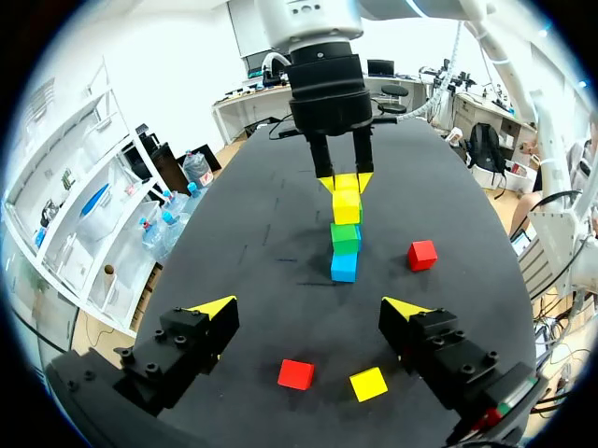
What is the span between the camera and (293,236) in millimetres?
318

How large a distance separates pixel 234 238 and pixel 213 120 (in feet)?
9.25

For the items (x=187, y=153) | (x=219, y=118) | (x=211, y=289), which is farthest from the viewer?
(x=219, y=118)

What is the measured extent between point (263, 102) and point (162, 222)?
102.71 inches

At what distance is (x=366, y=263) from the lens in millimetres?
264

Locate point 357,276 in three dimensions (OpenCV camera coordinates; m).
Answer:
(0.067, 0.066, 0.254)

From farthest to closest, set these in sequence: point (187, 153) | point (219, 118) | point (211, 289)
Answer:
1. point (219, 118)
2. point (187, 153)
3. point (211, 289)

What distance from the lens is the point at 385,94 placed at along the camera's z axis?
1.96 m

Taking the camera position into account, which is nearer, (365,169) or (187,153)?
(365,169)

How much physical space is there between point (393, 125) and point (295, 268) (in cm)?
60.6

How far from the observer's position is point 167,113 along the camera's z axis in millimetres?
1566

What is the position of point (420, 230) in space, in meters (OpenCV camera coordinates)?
(0.184, 0.003, 0.283)

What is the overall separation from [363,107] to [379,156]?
34.6 centimetres

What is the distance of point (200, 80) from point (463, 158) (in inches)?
131.47

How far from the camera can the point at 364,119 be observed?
0.14 m

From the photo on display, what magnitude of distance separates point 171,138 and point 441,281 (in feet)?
8.52

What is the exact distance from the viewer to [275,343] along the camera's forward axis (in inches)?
8.31

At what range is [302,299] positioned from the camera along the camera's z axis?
24.6 centimetres

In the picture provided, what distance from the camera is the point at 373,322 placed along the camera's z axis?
209 millimetres

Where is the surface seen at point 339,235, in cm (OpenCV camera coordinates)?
(3.7, 0.9, 22.9)

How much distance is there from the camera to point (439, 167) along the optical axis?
38.5 cm

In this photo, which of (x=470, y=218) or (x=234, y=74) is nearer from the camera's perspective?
(x=470, y=218)

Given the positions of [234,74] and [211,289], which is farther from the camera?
[234,74]
